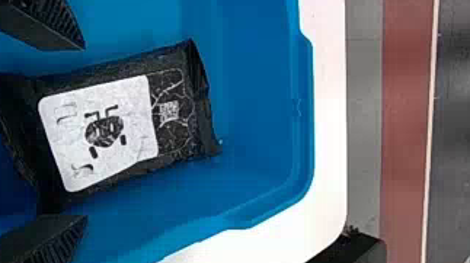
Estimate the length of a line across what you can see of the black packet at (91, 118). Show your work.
Real size ≈ 13.3 cm
Edge pixels: (9, 148), (206, 77)
Size in the image = √((206 - 9)² + (148 - 77)²) = 209 px
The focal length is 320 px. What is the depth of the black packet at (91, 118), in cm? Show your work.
Depth = focal length × real size / size in the image = 320 × 13.3 / 209 = 20.4 cm
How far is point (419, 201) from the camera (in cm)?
271.4
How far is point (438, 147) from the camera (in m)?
2.866
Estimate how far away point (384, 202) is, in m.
2.313
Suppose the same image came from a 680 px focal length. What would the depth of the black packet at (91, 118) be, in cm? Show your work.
Depth = focal length × real size / size in the image = 680 × 13.3 / 209 = 43.3 cm
